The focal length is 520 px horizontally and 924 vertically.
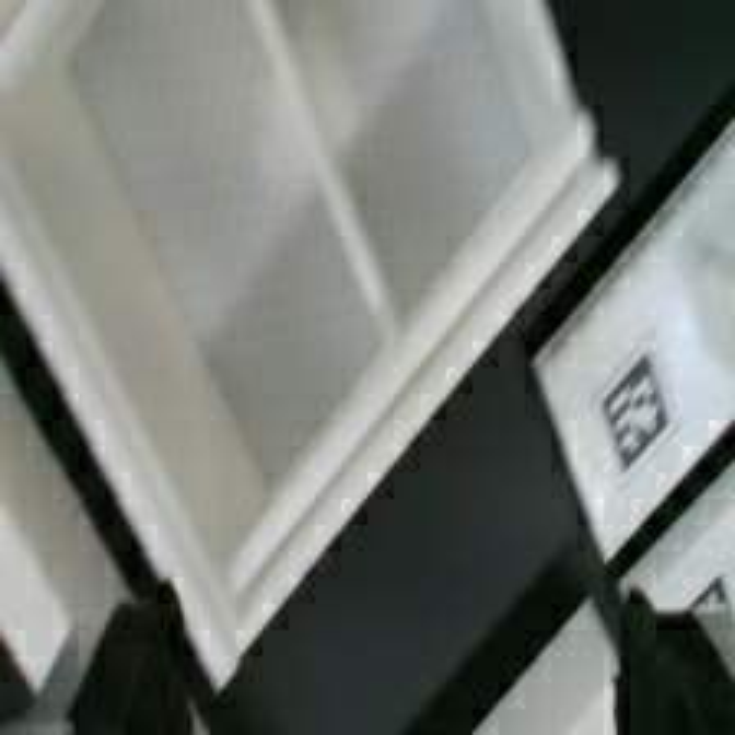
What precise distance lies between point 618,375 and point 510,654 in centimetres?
8.3

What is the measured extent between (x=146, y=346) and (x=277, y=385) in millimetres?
48

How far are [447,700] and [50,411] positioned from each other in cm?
17.7

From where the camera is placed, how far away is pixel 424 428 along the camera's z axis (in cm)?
21.1

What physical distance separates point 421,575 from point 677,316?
11.4 cm

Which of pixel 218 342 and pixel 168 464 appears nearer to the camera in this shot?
pixel 168 464

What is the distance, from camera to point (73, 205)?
6.74 inches

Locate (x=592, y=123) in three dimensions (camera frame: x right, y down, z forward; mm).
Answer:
(82, -50, 195)

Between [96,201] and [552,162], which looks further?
[96,201]

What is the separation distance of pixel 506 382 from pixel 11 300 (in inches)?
7.53

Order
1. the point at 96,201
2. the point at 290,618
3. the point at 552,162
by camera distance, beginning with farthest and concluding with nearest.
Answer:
the point at 290,618
the point at 96,201
the point at 552,162

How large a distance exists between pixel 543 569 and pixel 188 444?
0.15 m

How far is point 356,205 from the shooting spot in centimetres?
19.5

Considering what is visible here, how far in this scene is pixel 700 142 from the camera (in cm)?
19.7

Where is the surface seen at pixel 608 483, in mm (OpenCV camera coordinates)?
(93, 27, 205)

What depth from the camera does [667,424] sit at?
7.94 inches

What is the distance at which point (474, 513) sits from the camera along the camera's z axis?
217mm

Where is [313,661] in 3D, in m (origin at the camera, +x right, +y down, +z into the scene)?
(-0.026, 0.073, 0.224)

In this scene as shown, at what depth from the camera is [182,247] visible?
19.4 centimetres

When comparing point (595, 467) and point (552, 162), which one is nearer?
point (552, 162)

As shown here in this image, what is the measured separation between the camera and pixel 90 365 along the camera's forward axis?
149mm

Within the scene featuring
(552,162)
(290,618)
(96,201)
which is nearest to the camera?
(552,162)

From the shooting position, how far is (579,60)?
0.19 meters
